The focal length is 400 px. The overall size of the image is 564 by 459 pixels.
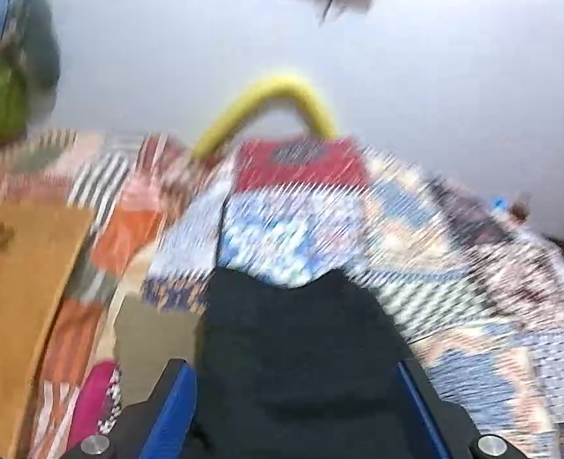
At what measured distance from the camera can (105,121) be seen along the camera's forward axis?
143.5 centimetres

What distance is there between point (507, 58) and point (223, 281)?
1.576m

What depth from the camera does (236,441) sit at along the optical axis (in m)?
0.266

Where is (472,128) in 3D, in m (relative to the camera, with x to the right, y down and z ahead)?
(0.813, -0.453, 1.542)

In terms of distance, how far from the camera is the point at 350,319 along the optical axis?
1.297ft

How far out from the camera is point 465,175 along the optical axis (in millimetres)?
1679

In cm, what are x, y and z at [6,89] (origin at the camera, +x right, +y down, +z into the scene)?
(-98.6, -52.7, 111.8)

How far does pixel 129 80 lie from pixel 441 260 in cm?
127.4

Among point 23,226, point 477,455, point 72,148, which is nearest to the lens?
point 477,455

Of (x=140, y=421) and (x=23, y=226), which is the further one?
(x=23, y=226)

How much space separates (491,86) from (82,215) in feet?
5.124

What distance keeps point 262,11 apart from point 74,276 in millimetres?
1094

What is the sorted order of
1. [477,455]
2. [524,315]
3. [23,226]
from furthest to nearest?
[23,226], [524,315], [477,455]

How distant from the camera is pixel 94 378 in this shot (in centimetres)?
37.5

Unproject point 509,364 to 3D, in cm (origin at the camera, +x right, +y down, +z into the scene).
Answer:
(27.8, 15.9, 40.9)

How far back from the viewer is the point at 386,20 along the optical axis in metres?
1.282

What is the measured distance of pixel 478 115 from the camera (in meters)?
1.506

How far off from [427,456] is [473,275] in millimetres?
561

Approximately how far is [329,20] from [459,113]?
66.2 cm

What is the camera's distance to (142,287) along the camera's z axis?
1.722 feet

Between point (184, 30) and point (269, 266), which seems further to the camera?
point (184, 30)

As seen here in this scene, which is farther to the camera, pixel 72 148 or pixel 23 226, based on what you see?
pixel 72 148

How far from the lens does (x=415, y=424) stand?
0.094 metres
